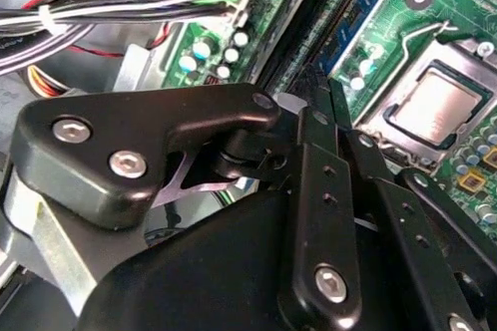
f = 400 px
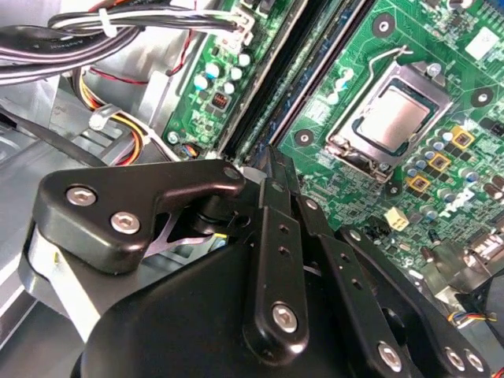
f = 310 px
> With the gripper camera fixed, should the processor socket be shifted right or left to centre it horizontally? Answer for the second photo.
left
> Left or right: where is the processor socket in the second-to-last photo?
right
